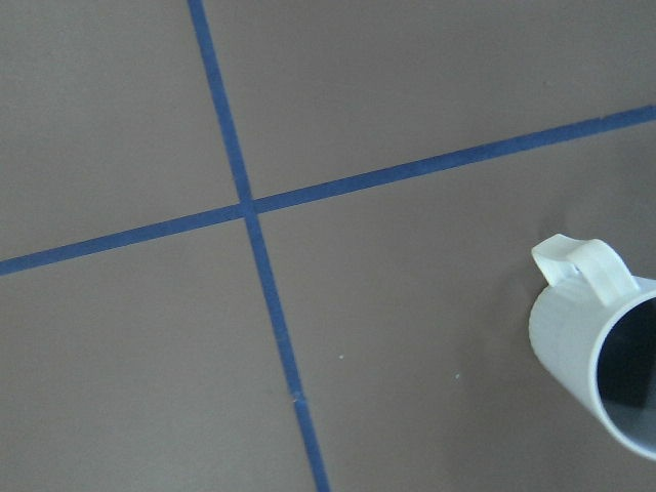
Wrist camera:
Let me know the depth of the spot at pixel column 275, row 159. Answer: 32.4 cm
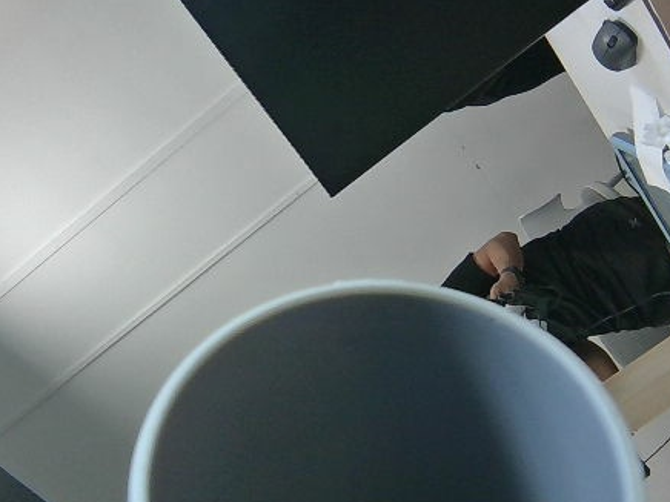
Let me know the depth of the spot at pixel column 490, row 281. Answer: 207.0 cm
